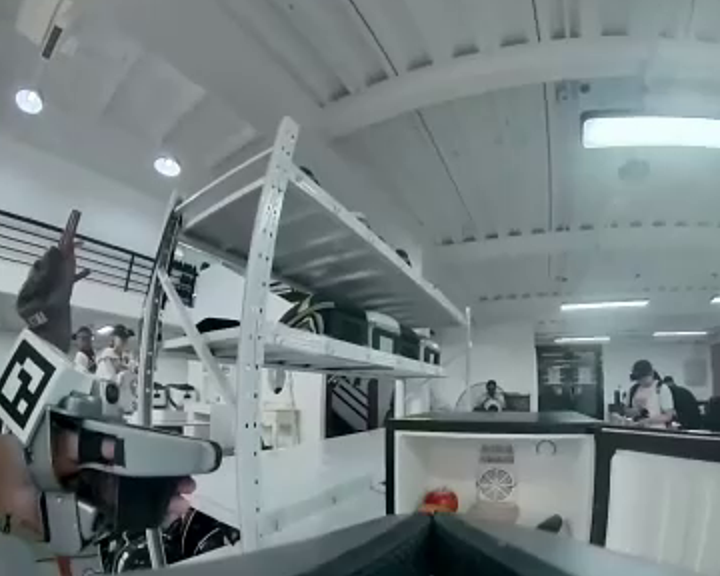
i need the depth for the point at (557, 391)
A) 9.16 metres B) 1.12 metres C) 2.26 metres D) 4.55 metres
D) 4.55 metres
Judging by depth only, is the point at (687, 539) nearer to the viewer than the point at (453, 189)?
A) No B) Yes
B) Yes
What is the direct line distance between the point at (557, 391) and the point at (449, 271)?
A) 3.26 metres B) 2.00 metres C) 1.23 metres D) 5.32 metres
A) 3.26 metres
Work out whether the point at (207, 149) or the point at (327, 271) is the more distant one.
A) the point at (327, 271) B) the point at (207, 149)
B) the point at (207, 149)
